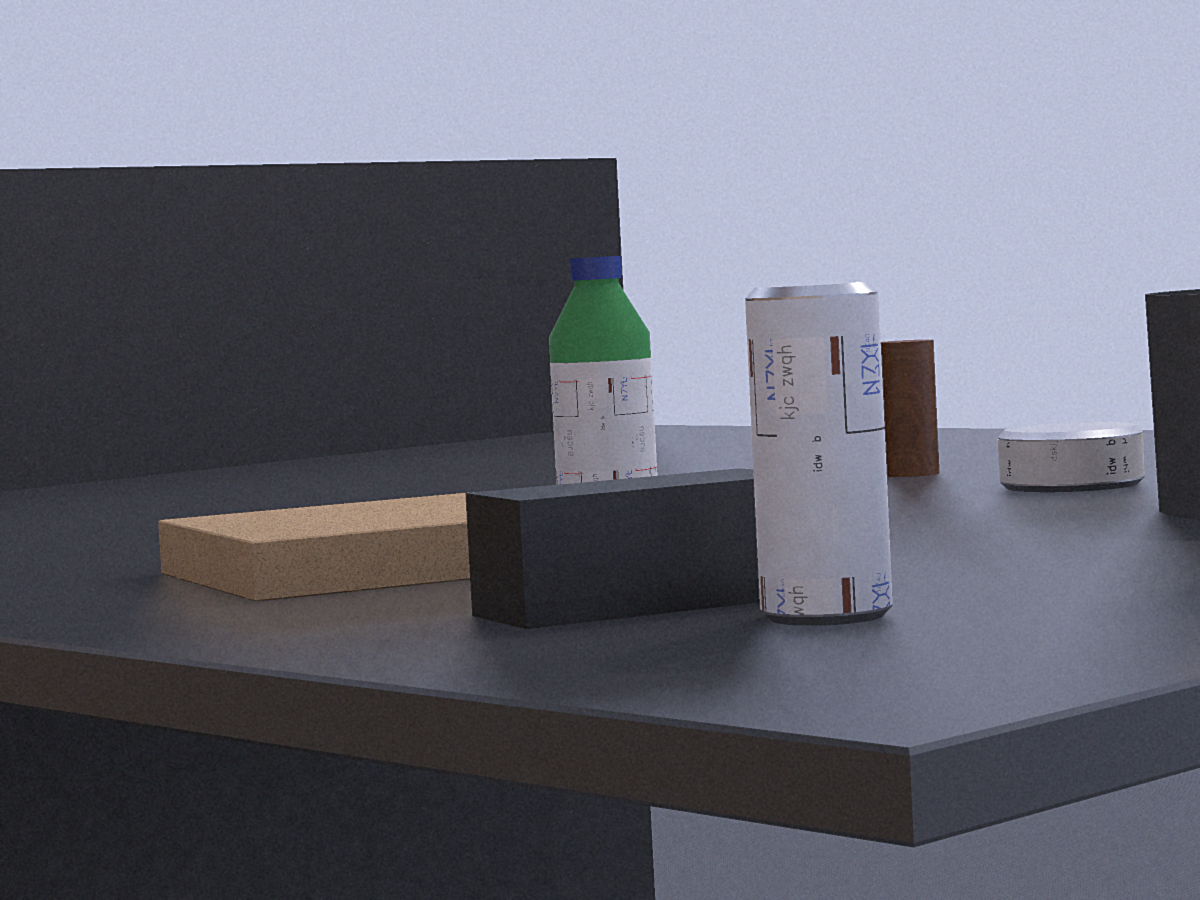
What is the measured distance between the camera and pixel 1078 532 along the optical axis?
1.382 metres

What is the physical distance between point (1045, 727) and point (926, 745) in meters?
0.055

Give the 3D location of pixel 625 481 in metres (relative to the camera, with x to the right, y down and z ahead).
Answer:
(0.011, 0.014, 1.190)

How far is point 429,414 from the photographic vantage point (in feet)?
7.690

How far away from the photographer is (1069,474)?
62.98 inches

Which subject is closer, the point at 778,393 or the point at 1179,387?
the point at 778,393

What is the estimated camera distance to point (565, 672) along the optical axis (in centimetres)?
100.1

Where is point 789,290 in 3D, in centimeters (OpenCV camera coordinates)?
(7.4, -6.2, 108.1)

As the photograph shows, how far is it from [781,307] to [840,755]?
0.945 feet

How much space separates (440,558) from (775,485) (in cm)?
26.5

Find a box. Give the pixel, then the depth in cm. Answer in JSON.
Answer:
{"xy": [321, 548], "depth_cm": 128.4}

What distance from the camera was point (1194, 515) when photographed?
55.69 inches

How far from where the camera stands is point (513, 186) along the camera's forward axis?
94.66 inches

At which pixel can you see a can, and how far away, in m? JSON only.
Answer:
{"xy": [1071, 457], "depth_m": 1.599}

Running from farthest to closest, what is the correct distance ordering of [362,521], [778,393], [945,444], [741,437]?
1. [741,437]
2. [945,444]
3. [362,521]
4. [778,393]

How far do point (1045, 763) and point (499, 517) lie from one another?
1.130 ft

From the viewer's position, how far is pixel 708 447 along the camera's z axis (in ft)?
7.010

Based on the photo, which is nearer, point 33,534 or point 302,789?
point 33,534

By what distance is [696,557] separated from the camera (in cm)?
115.8
